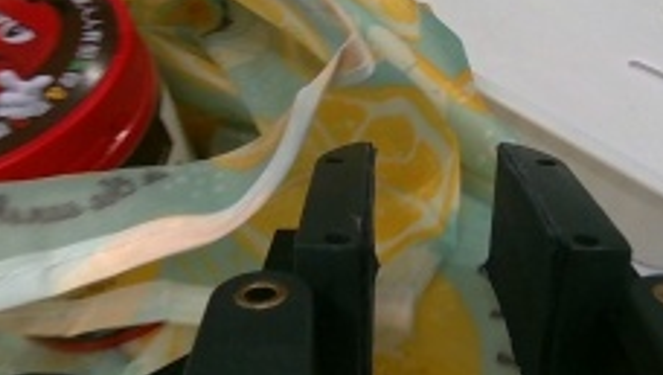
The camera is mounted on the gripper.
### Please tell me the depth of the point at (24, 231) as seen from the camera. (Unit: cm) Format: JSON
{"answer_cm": 9.2}

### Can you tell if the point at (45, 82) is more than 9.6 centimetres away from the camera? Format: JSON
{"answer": true}

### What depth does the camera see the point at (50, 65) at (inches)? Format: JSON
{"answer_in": 4.9}

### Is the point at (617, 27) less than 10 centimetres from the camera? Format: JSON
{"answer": false}

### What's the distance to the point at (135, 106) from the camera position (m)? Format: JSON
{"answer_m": 0.130}

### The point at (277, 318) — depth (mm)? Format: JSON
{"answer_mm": 67}

